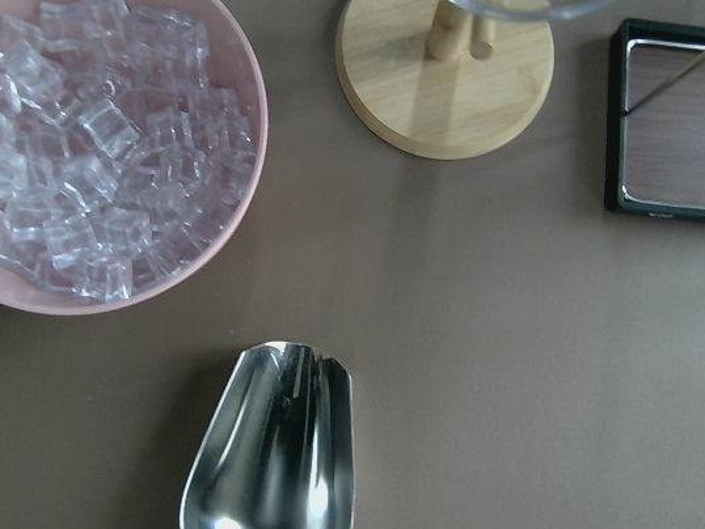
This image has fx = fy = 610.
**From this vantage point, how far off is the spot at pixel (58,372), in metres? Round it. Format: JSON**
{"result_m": 0.39}

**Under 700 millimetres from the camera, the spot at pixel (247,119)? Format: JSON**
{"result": true}

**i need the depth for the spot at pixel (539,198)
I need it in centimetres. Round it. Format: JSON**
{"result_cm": 42}

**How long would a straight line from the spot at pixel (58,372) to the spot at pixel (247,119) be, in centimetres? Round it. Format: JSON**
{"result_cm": 21}

